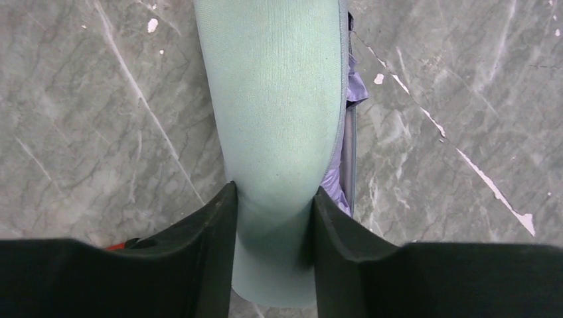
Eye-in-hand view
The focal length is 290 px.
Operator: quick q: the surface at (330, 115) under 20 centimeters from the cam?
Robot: Yes
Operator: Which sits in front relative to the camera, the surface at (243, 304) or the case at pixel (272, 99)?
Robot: case at pixel (272, 99)
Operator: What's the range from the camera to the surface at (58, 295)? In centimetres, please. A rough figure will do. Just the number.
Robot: 3
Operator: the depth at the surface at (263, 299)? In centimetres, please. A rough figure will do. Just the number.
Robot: 15
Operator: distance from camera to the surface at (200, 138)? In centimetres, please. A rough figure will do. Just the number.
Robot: 18
